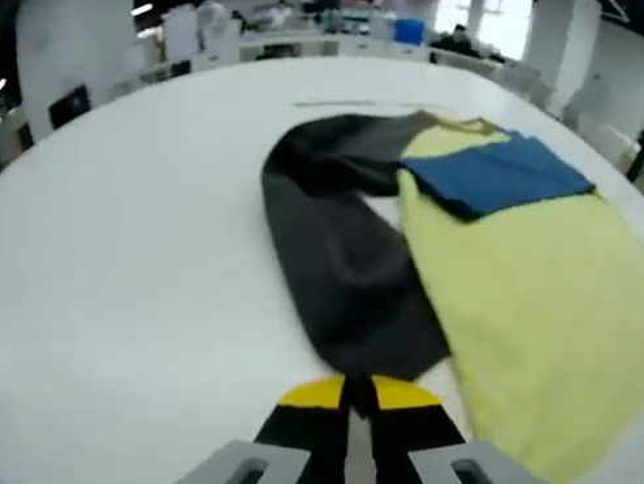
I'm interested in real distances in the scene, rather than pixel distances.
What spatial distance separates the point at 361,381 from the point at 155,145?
0.388 metres

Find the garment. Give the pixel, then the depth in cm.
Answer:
[540,281], 14.8 cm

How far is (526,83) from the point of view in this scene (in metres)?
1.679

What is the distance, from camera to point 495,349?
0.119 m

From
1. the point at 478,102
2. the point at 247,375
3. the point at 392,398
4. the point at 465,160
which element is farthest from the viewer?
the point at 478,102

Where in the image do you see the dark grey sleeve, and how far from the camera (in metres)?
(351, 262), 0.155 metres

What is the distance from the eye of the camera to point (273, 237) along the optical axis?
166 mm

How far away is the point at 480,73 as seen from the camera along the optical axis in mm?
2049

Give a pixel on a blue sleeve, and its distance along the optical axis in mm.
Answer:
[504, 173], 242 mm

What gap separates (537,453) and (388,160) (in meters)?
0.253

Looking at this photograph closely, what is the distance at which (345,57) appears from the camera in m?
0.794

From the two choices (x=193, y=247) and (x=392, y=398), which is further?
(x=193, y=247)

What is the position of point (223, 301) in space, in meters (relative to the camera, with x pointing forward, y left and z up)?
(0.149, 0.057, -0.033)

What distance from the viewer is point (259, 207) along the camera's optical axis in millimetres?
207

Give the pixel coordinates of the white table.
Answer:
(111, 255)

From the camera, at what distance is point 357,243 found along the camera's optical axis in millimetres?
168

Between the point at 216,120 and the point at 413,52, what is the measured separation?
89.96 inches

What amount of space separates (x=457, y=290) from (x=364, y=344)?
0.216 feet

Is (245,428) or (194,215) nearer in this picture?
(245,428)

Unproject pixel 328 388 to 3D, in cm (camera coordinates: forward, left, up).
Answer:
(9.3, -0.1, -5.4)

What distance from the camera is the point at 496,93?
2.035 ft
